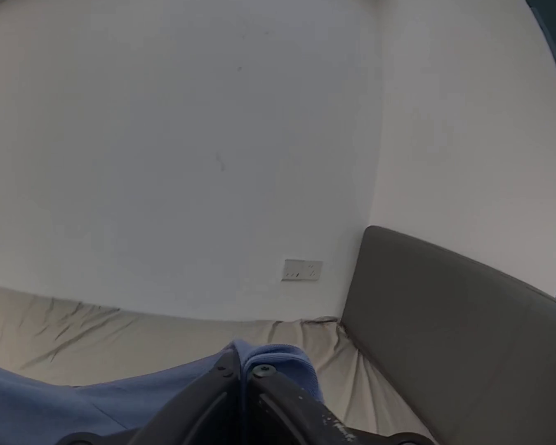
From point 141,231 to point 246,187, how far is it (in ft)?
1.424

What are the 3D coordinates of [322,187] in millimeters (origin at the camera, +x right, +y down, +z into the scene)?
(184, -146, 961)

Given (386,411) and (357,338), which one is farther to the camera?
(357,338)

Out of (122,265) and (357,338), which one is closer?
(122,265)

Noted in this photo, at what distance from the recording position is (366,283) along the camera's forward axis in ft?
3.022

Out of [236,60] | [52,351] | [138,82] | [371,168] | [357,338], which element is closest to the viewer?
[52,351]

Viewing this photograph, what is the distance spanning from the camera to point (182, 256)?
33.21 inches

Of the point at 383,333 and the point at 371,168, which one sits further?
the point at 371,168

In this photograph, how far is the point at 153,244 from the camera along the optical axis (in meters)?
0.803

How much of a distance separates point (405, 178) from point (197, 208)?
2.680 feet

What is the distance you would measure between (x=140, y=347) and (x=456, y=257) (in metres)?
1.040

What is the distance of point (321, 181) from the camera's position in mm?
956

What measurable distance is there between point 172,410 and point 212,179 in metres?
0.840

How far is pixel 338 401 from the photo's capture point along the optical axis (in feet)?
1.837

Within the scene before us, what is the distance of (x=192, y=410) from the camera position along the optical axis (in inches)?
2.06

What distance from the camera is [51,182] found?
2.075 feet

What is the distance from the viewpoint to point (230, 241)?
889 mm

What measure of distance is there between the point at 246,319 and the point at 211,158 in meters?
0.683

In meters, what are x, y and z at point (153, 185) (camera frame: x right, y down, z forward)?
(-0.450, -0.147, 0.774)

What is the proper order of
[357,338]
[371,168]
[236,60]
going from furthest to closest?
[371,168] > [357,338] > [236,60]

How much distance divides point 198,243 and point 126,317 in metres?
0.437

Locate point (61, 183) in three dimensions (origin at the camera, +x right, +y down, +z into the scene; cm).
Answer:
(-83.9, -19.0, 64.9)

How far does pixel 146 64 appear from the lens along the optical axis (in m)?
0.685
